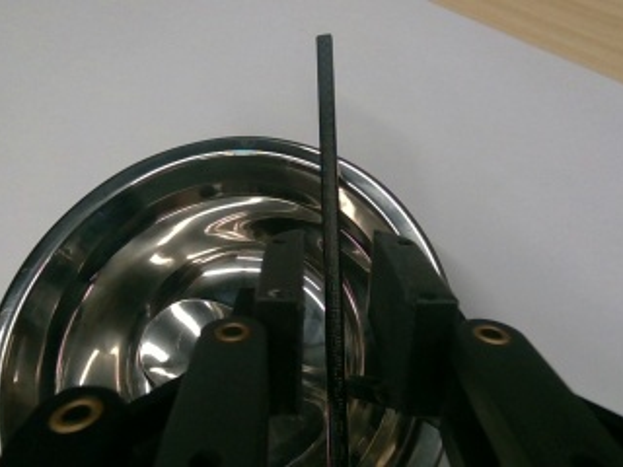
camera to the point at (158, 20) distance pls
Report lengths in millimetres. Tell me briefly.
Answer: The distance from the camera to the point at (158, 20) is 276 mm.
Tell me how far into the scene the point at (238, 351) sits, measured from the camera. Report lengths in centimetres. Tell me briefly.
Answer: The point at (238, 351) lies at roughly 6.5 cm from the camera.
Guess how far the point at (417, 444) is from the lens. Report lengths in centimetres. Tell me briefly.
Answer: The z-distance from the camera to the point at (417, 444) is 8.2 cm.
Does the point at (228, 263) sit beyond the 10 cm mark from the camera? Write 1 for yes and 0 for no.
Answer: 1
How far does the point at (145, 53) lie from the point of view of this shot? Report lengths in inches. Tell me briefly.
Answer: The camera sees the point at (145, 53) at a depth of 10.3 in.
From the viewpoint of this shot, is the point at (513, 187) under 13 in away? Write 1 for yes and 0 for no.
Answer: 1
